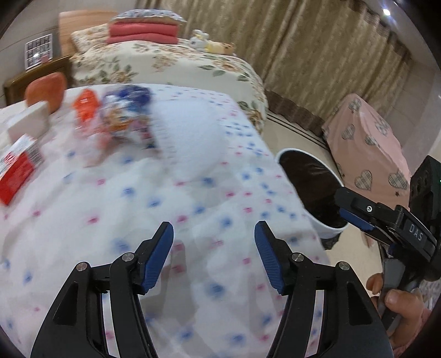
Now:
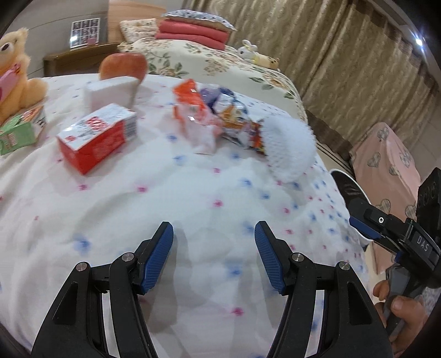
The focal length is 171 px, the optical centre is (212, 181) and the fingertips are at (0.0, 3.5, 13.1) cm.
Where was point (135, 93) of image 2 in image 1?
[51, 115]
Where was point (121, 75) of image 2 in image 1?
[38, 101]
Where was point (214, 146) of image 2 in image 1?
[98, 156]
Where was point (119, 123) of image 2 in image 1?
[23, 155]
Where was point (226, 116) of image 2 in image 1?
[109, 120]
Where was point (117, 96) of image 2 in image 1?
[31, 125]
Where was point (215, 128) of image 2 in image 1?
[100, 136]
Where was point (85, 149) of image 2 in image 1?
[1, 184]
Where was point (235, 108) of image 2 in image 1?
[115, 109]
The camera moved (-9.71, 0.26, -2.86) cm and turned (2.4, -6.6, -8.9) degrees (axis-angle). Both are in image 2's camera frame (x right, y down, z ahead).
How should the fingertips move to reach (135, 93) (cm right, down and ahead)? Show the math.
Same point in image 1: (51, 115)
Lens distortion: too large to triangulate
Estimated depth ~ 20.7 cm
Right of the camera ~ -11.3 cm
Down from the camera ~ -12.8 cm
From the fingertips = (right, down, depth) - fingertips = (-11.3, -12.8, 20.7) - (0.0, 3.5, 13.1) = (-11.3, -16.3, 7.6) cm
Would the fingertips close on that exact spot? no
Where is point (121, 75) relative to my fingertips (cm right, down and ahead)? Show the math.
Same point in image 1: (38, 101)
Lens distortion: too large to triangulate
Estimated depth ~ 20.4 cm
Right of the camera ~ -14.6 cm
Down from the camera ~ -16.9 cm
From the fingertips = (right, down, depth) - fingertips = (-14.6, -16.9, 20.4) - (0.0, 3.5, 13.1) = (-14.6, -20.4, 7.3) cm
Would the fingertips close on that exact spot? no
